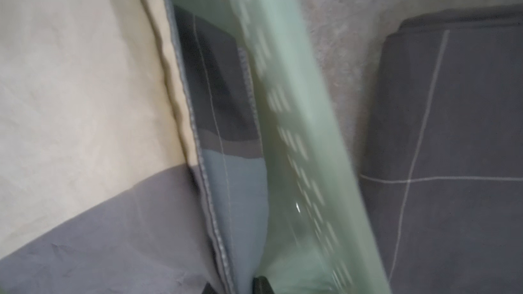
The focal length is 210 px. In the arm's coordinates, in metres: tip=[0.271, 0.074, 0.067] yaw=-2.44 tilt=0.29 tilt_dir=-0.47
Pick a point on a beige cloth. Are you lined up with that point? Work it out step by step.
Beige cloth: pixel (59, 126)
Spot straight below the gripper: (240, 281)
Offset right in the image ≈ -0.075 m
Offset up in the image ≈ 0.063 m
Image right, in the arm's axes = (cos(yaw), sin(yaw)) = (cos(-2.44), sin(-2.44)) = (-0.764, -0.645)
Image up, in the arm's axes = (-sin(yaw), cos(yaw)) = (0.645, -0.764)
Move = offset right × image right + offset up × image up = -0.075 × (-0.764, -0.645) + 0.063 × (0.645, -0.764) = (0.098, 0.000) m
New position = tip + move = (0.271, 0.074) + (0.098, 0.000) = (0.369, 0.074) m
Length of the move = √(0.098² + 0.000²) = 0.098 m
Lined up (within 0.02 m)? 0.098 ≥ 0.02, so no
